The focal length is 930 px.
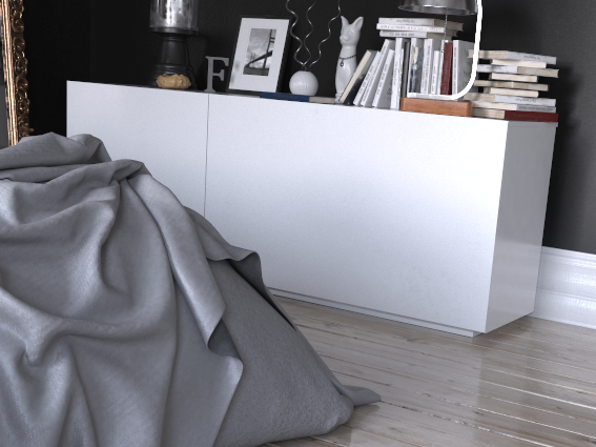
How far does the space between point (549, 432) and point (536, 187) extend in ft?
4.79

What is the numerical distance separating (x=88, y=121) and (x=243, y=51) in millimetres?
871

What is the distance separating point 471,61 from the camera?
4.10m

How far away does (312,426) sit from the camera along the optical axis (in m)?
2.53

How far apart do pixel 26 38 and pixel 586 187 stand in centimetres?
313

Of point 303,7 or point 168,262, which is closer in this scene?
point 168,262

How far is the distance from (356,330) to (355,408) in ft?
3.09

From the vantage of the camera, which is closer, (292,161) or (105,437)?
(105,437)

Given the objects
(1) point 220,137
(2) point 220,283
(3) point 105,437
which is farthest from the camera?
(1) point 220,137

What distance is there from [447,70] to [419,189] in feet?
1.87

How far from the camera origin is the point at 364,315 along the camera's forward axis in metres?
4.05

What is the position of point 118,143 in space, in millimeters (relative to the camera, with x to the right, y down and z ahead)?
(-883, -388, 4731)

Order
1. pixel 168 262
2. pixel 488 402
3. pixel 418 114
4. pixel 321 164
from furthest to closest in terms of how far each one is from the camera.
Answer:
pixel 321 164, pixel 418 114, pixel 488 402, pixel 168 262

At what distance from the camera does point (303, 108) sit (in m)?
4.09

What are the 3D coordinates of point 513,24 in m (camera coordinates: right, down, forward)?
(0.96, -0.88, 4.20)

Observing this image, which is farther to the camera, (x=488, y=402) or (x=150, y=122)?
(x=150, y=122)

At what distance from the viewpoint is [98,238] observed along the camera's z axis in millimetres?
2152

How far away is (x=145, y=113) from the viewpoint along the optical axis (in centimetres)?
461

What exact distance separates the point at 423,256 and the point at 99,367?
2.03 meters

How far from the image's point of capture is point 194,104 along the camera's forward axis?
4.43m

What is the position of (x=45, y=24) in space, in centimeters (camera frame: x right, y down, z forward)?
(-139, -109, 542)

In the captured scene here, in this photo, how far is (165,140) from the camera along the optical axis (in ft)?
14.9

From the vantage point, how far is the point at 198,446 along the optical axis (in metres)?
2.21
